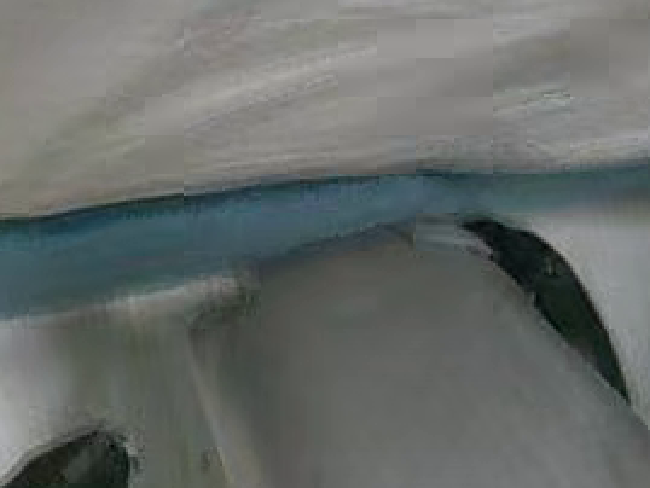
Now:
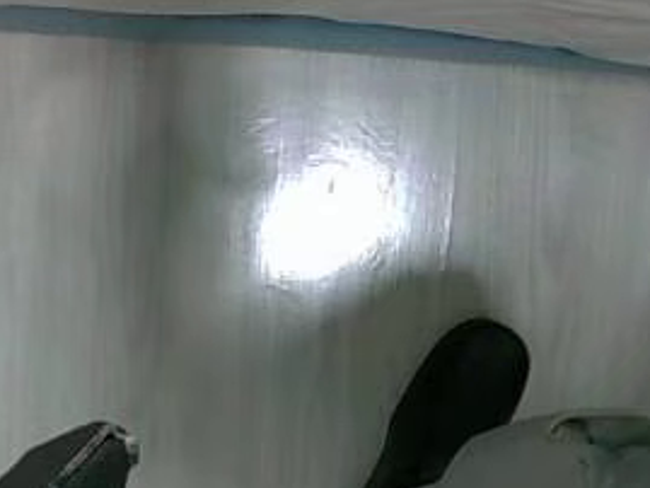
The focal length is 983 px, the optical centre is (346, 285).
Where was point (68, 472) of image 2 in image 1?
on the gripper
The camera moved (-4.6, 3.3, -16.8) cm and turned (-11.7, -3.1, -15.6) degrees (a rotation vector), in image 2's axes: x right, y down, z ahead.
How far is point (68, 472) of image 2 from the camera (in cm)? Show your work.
Same point in image 1: it moves with the camera, so can't triangulate
Depth by eye ≈ 9.6 cm
